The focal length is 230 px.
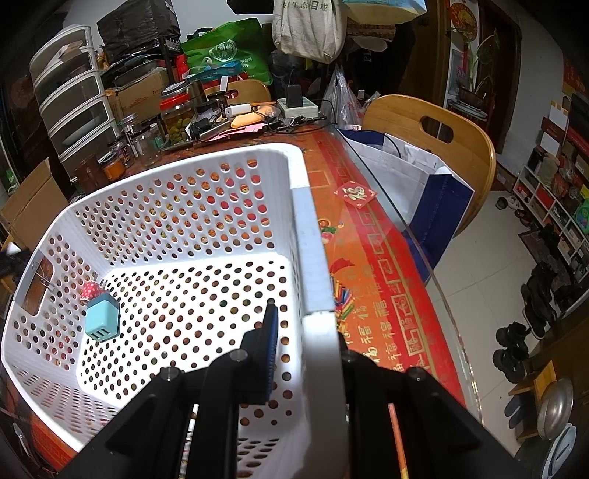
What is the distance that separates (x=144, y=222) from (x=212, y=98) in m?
0.582

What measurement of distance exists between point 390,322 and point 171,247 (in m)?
0.247

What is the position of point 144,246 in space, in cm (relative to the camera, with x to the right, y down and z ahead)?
(-17.5, -1.0, 22.8)

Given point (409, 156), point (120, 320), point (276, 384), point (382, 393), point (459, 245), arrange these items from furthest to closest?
point (459, 245) → point (409, 156) → point (120, 320) → point (276, 384) → point (382, 393)

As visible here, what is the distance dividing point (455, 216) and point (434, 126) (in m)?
1.553

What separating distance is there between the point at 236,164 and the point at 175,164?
0.057m

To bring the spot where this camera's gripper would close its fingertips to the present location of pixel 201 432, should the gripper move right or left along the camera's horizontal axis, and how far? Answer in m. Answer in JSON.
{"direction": "left", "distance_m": 0.026}

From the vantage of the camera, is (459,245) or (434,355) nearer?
(434,355)

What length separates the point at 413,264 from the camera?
0.768 feet

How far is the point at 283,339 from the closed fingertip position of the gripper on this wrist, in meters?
0.067

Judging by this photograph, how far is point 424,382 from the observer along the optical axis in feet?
0.205

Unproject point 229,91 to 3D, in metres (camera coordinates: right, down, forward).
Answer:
(-0.276, -0.723, 0.788)

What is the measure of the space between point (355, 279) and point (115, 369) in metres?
0.278

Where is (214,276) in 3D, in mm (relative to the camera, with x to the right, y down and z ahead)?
(-82, 24, 229)

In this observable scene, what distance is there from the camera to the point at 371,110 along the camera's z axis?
515 millimetres

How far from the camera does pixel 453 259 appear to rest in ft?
3.732

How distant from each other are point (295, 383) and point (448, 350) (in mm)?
149

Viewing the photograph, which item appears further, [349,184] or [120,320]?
[349,184]

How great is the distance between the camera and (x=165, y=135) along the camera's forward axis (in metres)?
0.522

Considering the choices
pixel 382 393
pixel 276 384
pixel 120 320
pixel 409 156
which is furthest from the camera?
pixel 409 156

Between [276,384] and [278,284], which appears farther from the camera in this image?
[278,284]

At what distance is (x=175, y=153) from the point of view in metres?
0.512

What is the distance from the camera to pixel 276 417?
0.458 feet

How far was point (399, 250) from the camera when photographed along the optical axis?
0.248 m

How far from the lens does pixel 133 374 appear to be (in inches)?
6.29

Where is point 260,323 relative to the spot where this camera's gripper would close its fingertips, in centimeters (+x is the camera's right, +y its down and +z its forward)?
(-3.0, 2.5, 6.6)

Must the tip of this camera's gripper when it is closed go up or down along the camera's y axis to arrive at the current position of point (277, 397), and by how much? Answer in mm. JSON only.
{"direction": "down", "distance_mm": 74}
